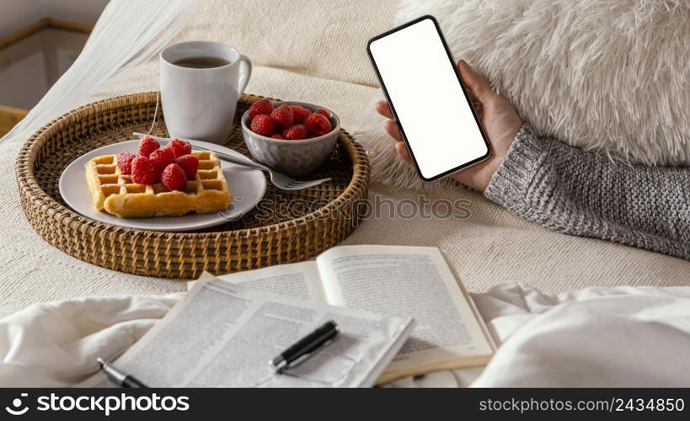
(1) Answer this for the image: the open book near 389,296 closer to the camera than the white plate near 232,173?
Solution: Yes.
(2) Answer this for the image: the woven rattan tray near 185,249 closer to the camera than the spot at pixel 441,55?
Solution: Yes.
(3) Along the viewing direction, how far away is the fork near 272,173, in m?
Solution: Approximately 1.181 metres.
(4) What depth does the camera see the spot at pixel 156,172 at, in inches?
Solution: Approximately 43.8 inches.
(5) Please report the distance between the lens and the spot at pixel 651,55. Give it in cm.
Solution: Approximately 115.4 centimetres.
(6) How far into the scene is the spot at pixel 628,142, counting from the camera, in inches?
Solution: Approximately 46.8 inches.
